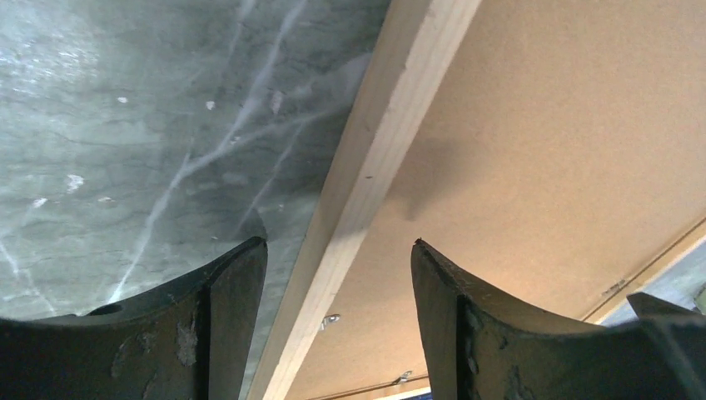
- I'm trying to tell which is farther from the camera, the point at (655, 95) or the point at (405, 123). Answer in a sentence.
- The more distant is the point at (655, 95).
- Estimate the distance from the camera to the point at (61, 66). I need it in cm. Tell me briefly.
- Depth: 9.0 cm.
- Estimate the camera's range to the point at (70, 296). I need it in cm. Tell me briefly.
- Depth: 14.0 cm.
- In this picture, how far from the camera is the point at (257, 162) (cm)? Tell me briefly.
- Approximately 12.8 cm.
- Find the distance between the point at (649, 102) and the camera. I need it in cm. Tell me briefly.
- Roughly 16.6 cm from the viewpoint.
- How far would I have to move to get from the point at (655, 95) to the point at (677, 298) in a straight line (cm)? Tell me briefly.
- roughly 47.8 cm
- Camera distance of the point at (677, 298) (cm)? Tell me briefly.
- Maybe 48.6 cm.
